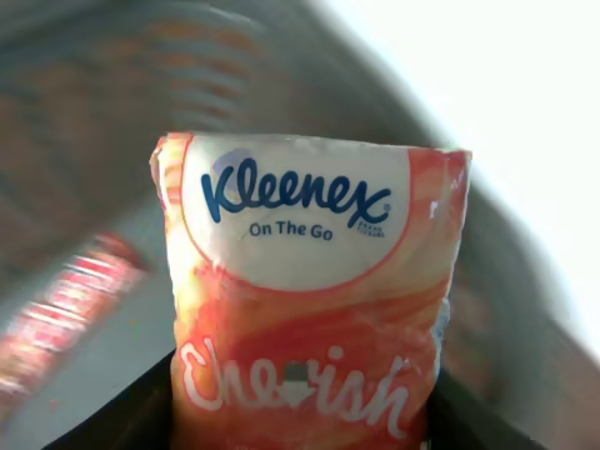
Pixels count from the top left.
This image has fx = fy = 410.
Q1. What is the distance between the camera and pixel 145,329? [meters]
A1. 0.363

Q2. Need the farther of pixel 248,33 and pixel 55,374 from the camera.
A2. pixel 55,374

Q3. Please estimate how far pixel 123,76 lies from pixel 419,183. [meters]
A3. 0.223

Q4. Is the gap between the camera and pixel 123,76 smaller than 0.49 m?
A4. yes

Q5. Estimate the camera's range to pixel 28,356. [meters]
A5. 0.320

Q6. how far between pixel 55,374 and pixel 290,223
[meters]
A6. 0.363

Q7. how far is pixel 145,329 from pixel 28,356 in real life
[meters]
A7. 0.091

